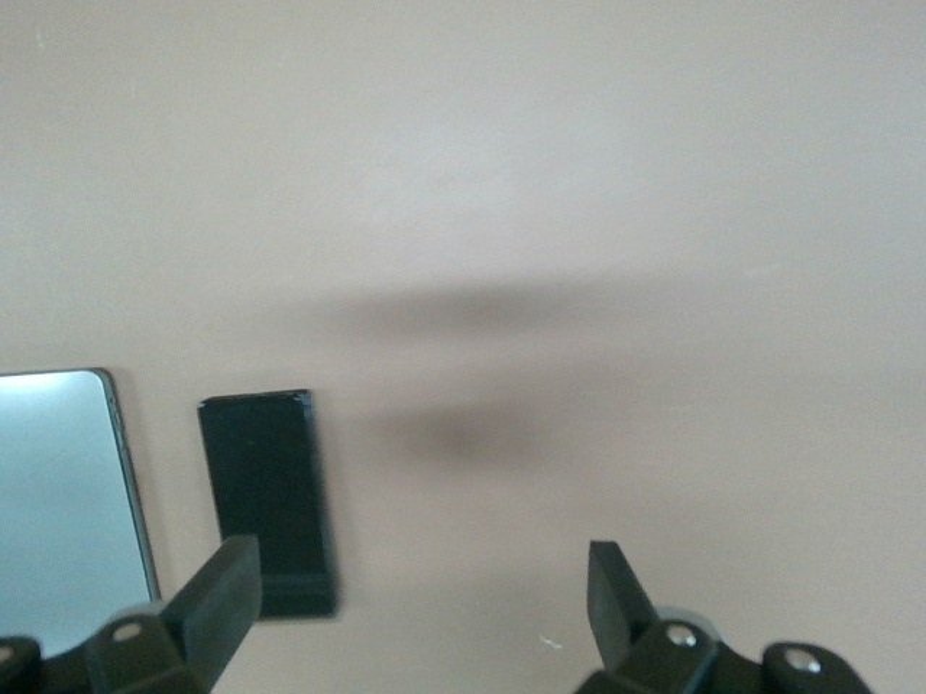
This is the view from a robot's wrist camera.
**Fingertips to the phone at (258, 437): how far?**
9.0 inches

